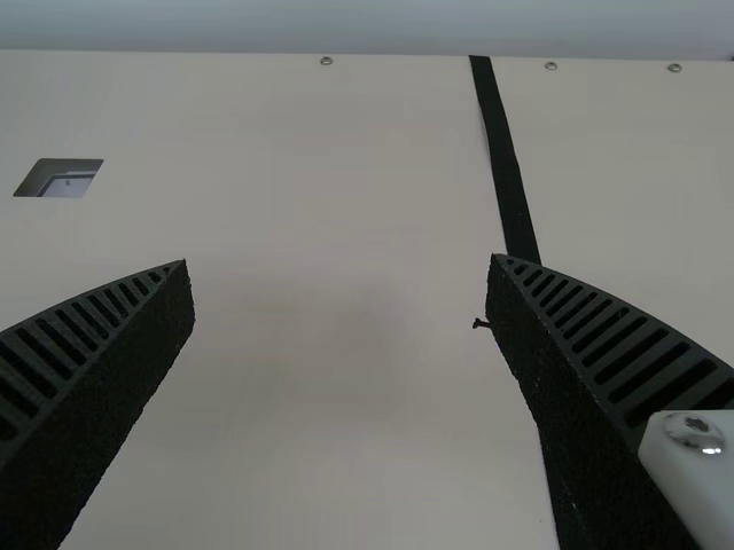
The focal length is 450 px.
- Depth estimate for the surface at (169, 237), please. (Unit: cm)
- Maybe 35.9 centimeters.
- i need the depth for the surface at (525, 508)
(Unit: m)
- The surface at (525, 508) sits about 0.242 meters away.
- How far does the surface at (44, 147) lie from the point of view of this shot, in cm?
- 43.0 centimeters, roughly.
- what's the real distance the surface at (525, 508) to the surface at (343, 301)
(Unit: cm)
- Roughly 16.9 centimeters.
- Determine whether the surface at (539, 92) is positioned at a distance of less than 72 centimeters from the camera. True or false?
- true
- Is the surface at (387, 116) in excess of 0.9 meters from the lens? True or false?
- false
